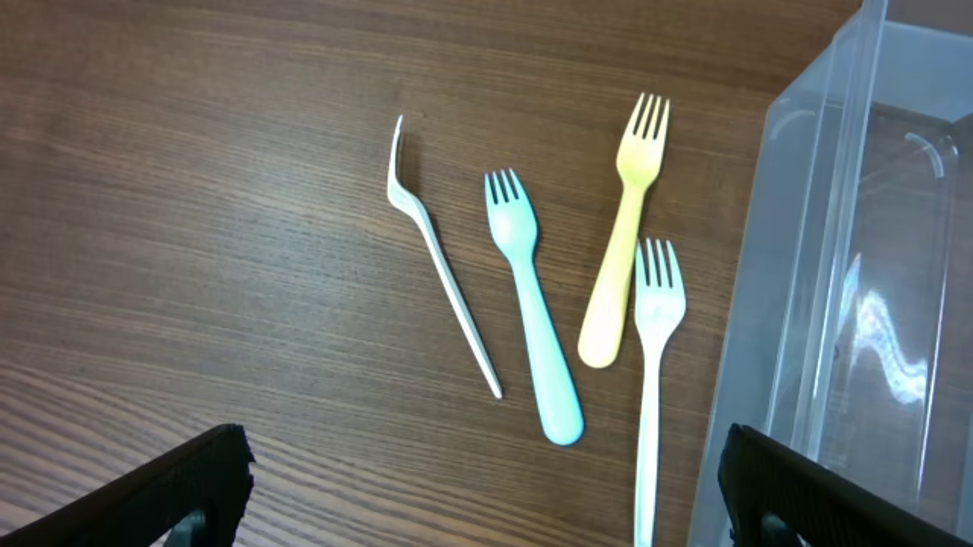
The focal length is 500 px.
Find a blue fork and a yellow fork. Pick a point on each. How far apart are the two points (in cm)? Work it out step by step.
Blue fork: at (508, 204), depth ≈ 27.6 cm
Yellow fork: at (643, 142), depth ≈ 28.7 cm
Gap in the image plane ≈ 8.8 cm
Depth gap = 28.7 − 27.6 = 1.1 cm
Distance = √(gap in the image plane² + depth gap²) = √(8.8² + 1.1²) = 8.9 cm
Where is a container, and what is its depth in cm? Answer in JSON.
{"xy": [846, 366], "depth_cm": 26.9}
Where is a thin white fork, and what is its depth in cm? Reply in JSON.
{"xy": [660, 294], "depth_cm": 26.5}
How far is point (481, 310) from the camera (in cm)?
27.8
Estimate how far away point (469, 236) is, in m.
0.285
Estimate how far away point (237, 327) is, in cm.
27.8
